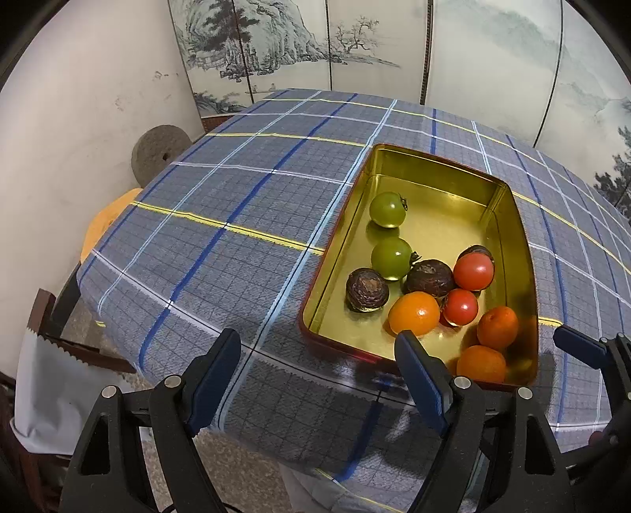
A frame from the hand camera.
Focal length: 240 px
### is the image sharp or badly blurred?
mostly sharp

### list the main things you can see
small fruits, shiny tray, covered table, painted panels, black grippers

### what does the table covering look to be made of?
woven fabric

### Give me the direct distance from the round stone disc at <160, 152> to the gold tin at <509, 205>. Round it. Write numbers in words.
One hundred sixty-six centimetres

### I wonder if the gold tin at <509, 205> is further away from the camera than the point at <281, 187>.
Nope

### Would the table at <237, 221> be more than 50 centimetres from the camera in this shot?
Nope

